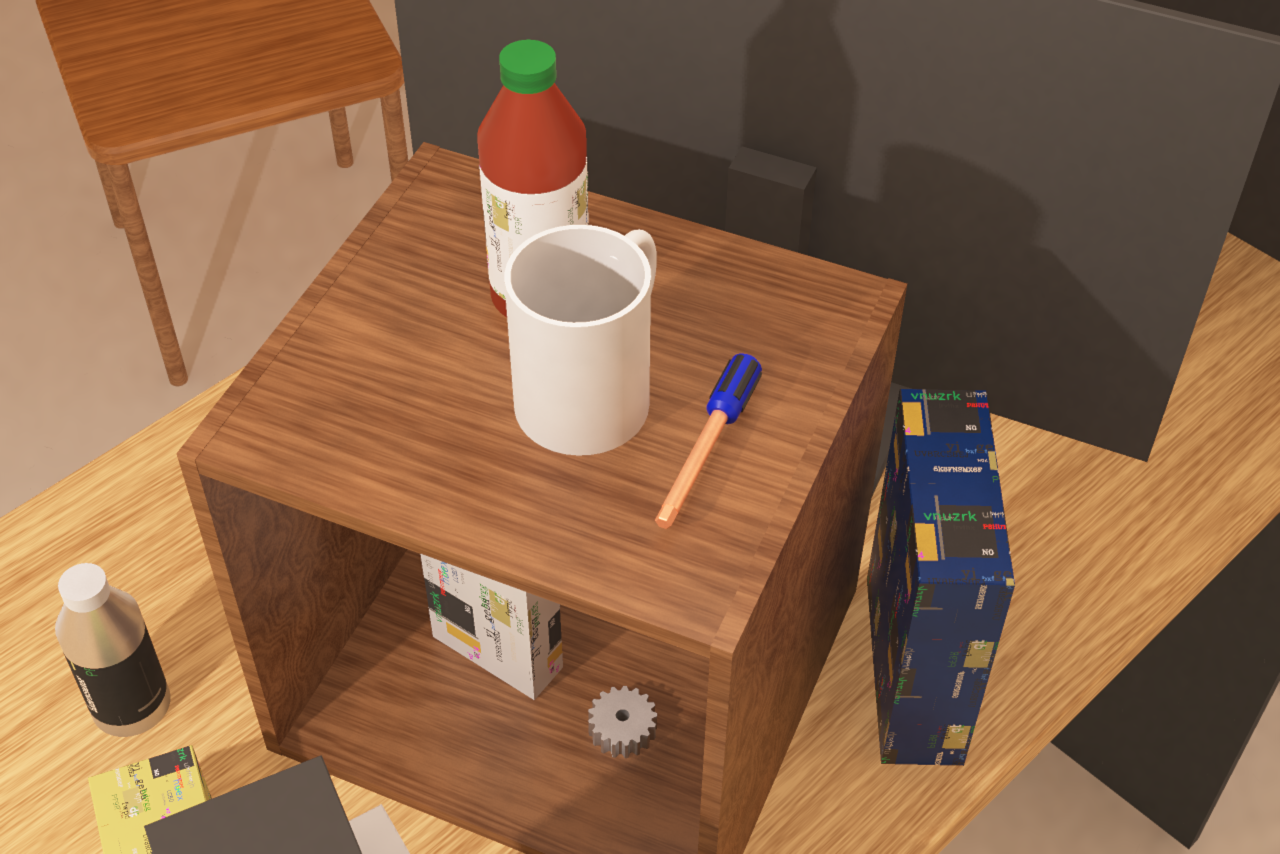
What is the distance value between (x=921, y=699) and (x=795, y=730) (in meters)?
0.114

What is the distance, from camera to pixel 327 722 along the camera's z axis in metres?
1.211

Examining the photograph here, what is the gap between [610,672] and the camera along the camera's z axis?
1.239m

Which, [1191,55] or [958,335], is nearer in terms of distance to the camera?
[1191,55]

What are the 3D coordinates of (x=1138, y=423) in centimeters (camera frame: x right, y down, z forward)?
(35.4, -0.2, 123.8)

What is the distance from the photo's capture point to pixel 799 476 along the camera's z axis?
0.960 meters

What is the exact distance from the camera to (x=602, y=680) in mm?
1235

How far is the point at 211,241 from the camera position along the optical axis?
2.830 m

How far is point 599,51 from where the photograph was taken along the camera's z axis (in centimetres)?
119.9

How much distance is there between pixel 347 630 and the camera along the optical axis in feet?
4.098

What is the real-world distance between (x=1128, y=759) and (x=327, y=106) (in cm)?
134.1

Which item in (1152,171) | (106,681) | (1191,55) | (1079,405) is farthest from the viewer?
(1079,405)

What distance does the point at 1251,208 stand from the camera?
1528 millimetres

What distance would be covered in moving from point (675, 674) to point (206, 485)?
396 mm

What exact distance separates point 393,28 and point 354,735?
223.0 centimetres

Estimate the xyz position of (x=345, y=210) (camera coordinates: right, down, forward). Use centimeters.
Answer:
(-48.7, -35.8, 288.1)

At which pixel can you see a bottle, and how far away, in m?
[110,653], 1.144 m

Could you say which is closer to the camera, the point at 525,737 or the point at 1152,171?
the point at 1152,171

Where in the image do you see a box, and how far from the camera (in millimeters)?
(937, 576), 1047 millimeters
